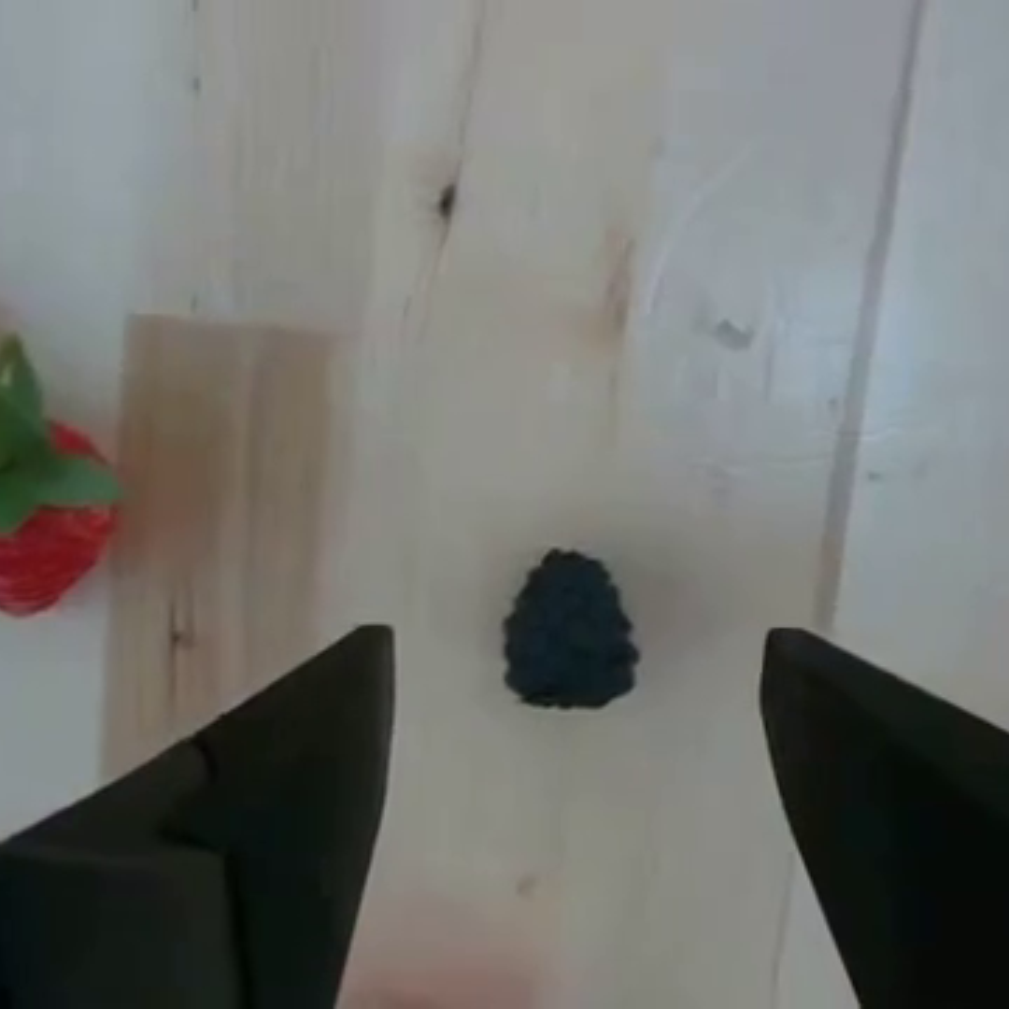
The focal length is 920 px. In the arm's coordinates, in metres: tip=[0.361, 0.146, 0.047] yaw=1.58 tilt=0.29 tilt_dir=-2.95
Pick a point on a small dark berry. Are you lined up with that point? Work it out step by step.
Small dark berry: at (573, 629)
Going straight down, the gripper lands at: (576, 600)
Gap right in the image ≈ -0.001 m
Gap up in the image ≈ -0.005 m
Image right, in the arm's axes = (cos(yaw), sin(yaw)) = (cos(1.58), sin(1.58)) = (-0.009, 1.000)
Image up, in the arm's axes = (-sin(yaw), cos(yaw)) = (-1.000, -0.009)
Move = gap right * image right + gap up * image up = -0.001 * (-0.009, 1.000) + (-0.005) * (-1.000, -0.009) = (0.005, -0.001) m
Target = tip + move = (0.361, 0.146) + (0.005, -0.001) = (0.366, 0.145) m
Distance to move = sqrt(0.005^2 + (-0.001)^2) = 0.005 m
Lined up (within 0.02 m)? 0.005 < 0.02, so yes
